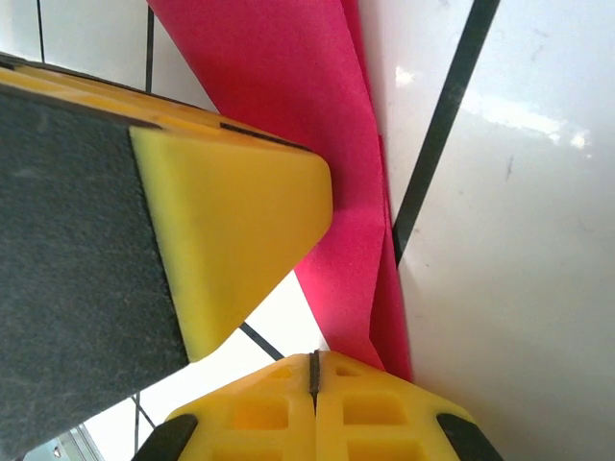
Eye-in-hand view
Estimate how far from the lens the paper seen at (279, 64) is. A rough figure will do. Tell me briefly.

The paper seen at (279, 64) sits 80 millimetres from the camera.

wrist view, how much up or down to line the jaws with the paper seen at (279, 64)? A rough figure will do. Use a full sentence.

In the gripper frame, the vertical correction needed to align with the paper seen at (279, 64) is 69 millimetres up.

Left/right offset of the paper seen at (279, 64) with respect to the end effector? A rough figure will do. Use a full sentence.

The sideways correction needed to align the end effector with the paper seen at (279, 64) is 8 millimetres left.

